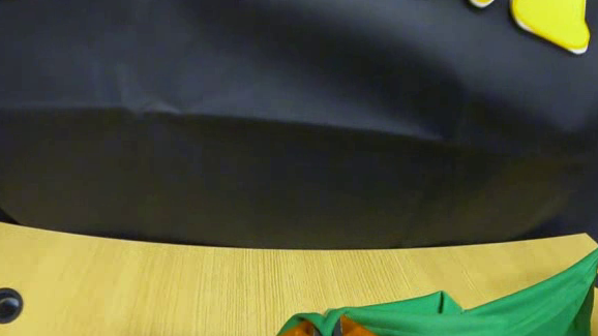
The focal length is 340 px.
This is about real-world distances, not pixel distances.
Now find how far pixel <298, 81> is from pixel <367, 262>. 242 millimetres
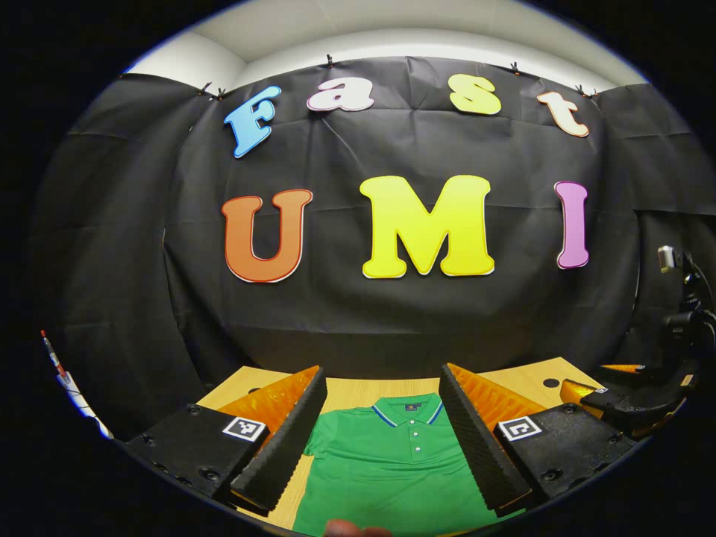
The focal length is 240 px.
Now find how far pixel <484, 319> is from pixel <553, 134>. 731 millimetres
